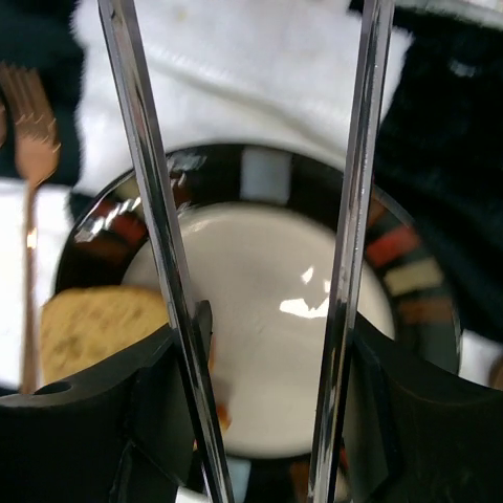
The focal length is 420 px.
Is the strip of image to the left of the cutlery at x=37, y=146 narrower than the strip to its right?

yes

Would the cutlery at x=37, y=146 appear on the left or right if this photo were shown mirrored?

right

